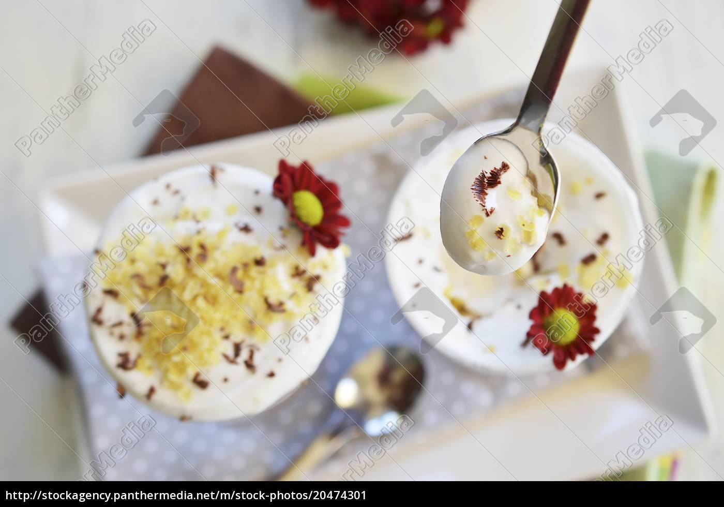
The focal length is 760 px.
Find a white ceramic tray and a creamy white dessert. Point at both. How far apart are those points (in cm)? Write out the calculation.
White ceramic tray: pixel (519, 423), depth ≈ 24.8 cm
Creamy white dessert: pixel (557, 262), depth ≈ 23.2 cm
Difference in the image plane ≈ 5.4 cm
Depth difference = 24.8 - 23.2 = 1.6 cm
Total distance = sqrt(difference in the image plane^2 + depth difference^2) = sqrt(5.4^2 + 1.6^2) = 5.6 cm
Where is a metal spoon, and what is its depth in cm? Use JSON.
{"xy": [366, 403], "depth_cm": 24.4}
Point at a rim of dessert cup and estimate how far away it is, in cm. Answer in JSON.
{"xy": [608, 320], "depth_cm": 22.1}
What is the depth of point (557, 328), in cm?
21.5
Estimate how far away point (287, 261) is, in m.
0.209
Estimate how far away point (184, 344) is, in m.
0.204
